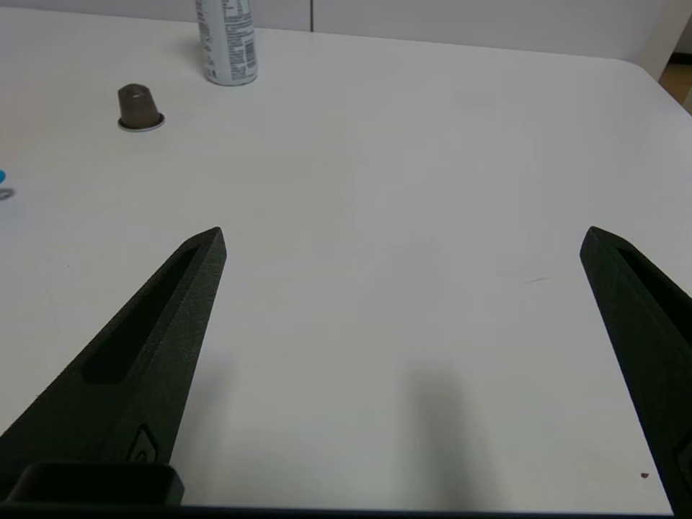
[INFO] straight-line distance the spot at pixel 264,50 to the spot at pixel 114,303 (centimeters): 38.2
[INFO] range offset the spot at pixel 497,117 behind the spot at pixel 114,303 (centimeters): 18.1
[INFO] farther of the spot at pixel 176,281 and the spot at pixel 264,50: spot at pixel 264,50
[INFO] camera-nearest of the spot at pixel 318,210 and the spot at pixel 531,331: spot at pixel 531,331
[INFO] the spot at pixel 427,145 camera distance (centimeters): 38.0
